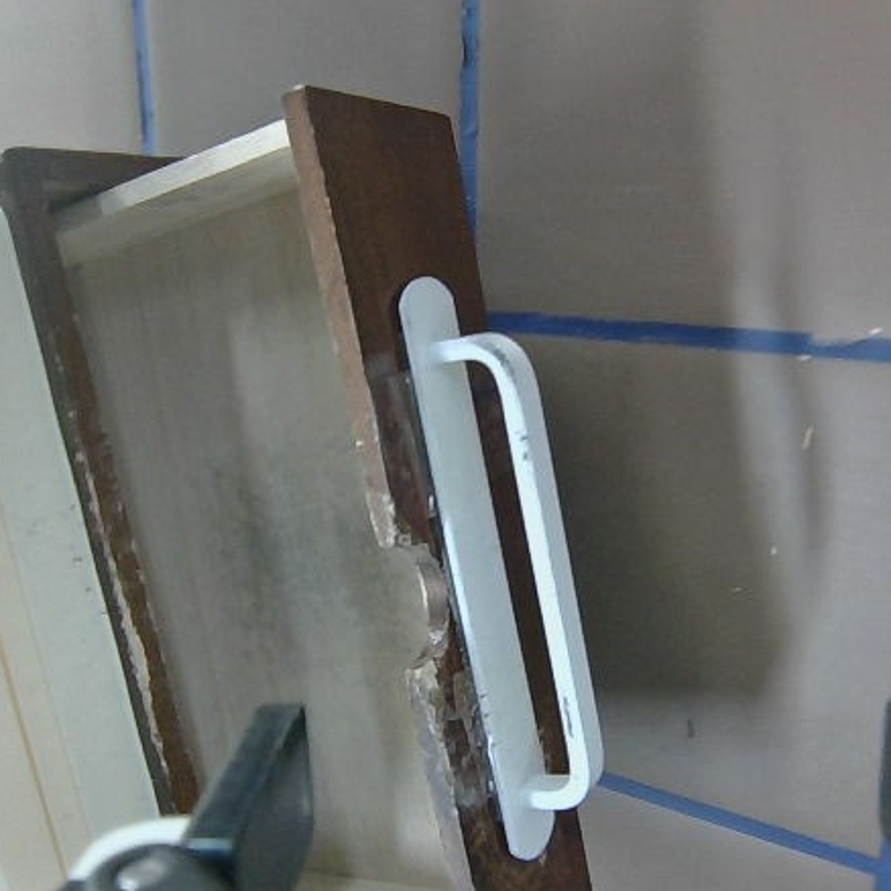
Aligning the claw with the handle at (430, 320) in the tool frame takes 4.6 cm left and 5.9 cm up.
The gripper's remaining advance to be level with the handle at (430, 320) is 16.4 cm.
